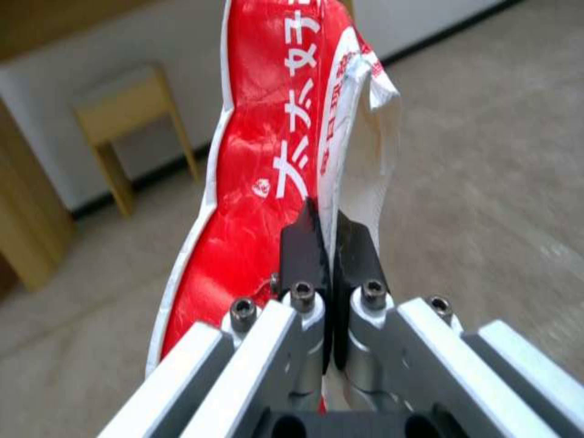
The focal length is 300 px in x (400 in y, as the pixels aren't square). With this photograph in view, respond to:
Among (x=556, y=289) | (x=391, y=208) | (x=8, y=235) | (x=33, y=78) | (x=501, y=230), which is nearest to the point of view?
(x=556, y=289)

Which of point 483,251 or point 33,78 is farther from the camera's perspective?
point 33,78

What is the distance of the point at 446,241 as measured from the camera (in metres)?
0.64

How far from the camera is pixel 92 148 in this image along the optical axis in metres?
1.18

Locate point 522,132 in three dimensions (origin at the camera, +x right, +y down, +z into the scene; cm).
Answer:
(63.9, -18.9, 83.2)

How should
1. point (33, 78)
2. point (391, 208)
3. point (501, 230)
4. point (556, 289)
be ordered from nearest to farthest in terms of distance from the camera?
point (556, 289), point (501, 230), point (391, 208), point (33, 78)

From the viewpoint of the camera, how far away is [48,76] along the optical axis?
1.28 m

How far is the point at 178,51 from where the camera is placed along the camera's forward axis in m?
1.37

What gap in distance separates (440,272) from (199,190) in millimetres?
974

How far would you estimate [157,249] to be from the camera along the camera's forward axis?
1015mm

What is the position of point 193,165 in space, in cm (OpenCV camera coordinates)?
(-45.8, -19.1, 133.5)

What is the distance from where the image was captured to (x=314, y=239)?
117 mm

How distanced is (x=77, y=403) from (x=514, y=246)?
94.5 cm

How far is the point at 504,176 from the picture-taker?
0.73 meters

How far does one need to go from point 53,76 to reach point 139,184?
1.561 feet

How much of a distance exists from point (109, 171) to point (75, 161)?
0.949 ft

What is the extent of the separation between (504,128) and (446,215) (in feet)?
1.21

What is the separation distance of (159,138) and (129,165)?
0.18m

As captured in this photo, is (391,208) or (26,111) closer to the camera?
(391,208)

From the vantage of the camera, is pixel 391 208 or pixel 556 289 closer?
pixel 556 289

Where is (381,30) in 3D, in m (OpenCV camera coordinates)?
(0.451, -0.746, 1.540)

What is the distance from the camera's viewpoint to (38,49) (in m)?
1.19

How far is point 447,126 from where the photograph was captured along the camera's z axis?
3.232 ft
